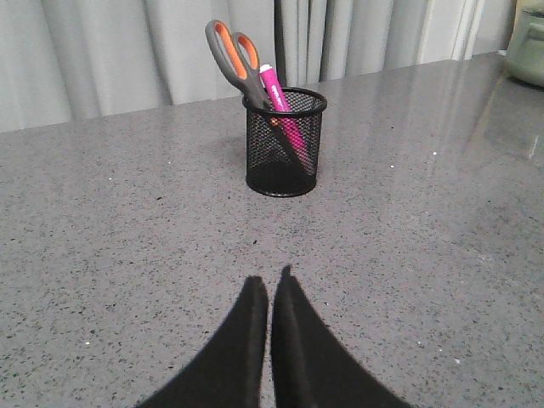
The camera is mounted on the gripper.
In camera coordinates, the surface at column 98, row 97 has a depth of 61.7 cm.
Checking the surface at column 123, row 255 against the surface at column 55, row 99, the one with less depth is the surface at column 123, row 255.
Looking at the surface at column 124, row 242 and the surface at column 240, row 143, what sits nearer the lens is the surface at column 124, row 242.
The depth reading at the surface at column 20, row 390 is 24.5 cm.
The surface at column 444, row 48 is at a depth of 101.7 cm.
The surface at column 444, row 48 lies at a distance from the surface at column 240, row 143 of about 70.1 cm.
